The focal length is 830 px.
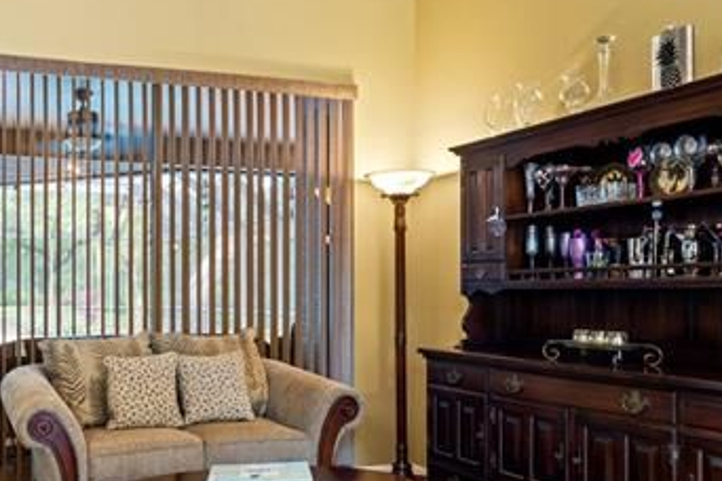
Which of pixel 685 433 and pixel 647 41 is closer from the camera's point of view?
pixel 685 433

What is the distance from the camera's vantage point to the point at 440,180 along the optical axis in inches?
208

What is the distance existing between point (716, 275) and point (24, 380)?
2.89 metres

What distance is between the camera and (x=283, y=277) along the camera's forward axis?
5029mm

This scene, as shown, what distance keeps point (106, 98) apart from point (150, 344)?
1.42 meters

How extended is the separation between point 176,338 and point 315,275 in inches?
41.8

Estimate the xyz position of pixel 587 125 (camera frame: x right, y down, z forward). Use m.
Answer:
(0.90, -0.47, 3.82)

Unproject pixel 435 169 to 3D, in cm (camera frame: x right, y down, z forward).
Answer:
(41, -42, 536)

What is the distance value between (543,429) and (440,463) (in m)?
0.75

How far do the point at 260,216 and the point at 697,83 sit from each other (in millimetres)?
2415

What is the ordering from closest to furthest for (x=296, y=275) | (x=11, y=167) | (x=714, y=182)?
1. (x=714, y=182)
2. (x=11, y=167)
3. (x=296, y=275)

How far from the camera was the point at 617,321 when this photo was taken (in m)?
4.04

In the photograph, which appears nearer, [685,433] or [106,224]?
[685,433]

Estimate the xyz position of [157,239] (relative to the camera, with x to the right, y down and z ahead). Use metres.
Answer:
(-1.17, -0.01, 4.64)

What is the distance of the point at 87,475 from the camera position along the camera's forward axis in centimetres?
343

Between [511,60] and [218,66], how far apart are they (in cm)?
161

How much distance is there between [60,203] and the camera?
14.3 ft

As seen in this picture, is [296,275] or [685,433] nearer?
[685,433]

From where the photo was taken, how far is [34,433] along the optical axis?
3.31 metres

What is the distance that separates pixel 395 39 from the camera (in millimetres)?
5552

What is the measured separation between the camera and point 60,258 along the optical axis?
4.35 metres

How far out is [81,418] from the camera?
3854mm

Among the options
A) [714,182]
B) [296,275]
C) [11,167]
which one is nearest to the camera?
[714,182]
